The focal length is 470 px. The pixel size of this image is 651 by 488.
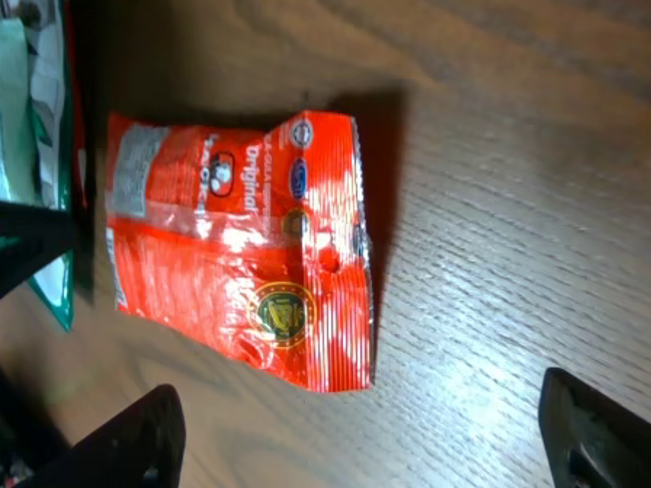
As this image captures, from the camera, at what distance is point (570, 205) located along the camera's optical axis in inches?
5.46

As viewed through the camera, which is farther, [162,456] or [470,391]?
[470,391]

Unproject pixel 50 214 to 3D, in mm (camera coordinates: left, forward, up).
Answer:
(132, 234, 14)

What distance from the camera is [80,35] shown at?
0.273 meters

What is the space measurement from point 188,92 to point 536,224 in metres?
0.171

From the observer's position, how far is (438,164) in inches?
6.36

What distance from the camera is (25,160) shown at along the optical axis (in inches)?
11.48

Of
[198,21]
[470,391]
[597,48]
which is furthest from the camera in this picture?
[198,21]

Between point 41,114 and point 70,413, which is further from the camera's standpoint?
point 70,413

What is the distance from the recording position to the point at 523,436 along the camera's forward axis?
6.46 inches

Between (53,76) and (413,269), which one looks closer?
(413,269)

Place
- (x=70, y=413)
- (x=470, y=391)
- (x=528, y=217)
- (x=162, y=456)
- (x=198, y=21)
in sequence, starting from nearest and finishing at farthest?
(x=162, y=456), (x=528, y=217), (x=470, y=391), (x=198, y=21), (x=70, y=413)

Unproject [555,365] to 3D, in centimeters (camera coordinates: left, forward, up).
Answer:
(-7.6, 15.2, -4.0)

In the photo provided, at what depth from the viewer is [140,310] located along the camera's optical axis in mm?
243

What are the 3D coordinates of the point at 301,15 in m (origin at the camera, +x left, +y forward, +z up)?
(0.009, 0.182, 0.088)

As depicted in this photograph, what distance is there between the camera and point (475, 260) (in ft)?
0.527

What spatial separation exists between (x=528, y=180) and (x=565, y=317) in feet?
0.149

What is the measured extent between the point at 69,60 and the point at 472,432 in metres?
0.268

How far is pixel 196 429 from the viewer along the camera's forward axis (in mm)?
293

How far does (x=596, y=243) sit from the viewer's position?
0.448 ft

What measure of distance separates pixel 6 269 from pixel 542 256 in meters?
0.233

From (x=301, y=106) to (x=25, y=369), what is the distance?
408mm

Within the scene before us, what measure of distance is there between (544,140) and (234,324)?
0.135 m
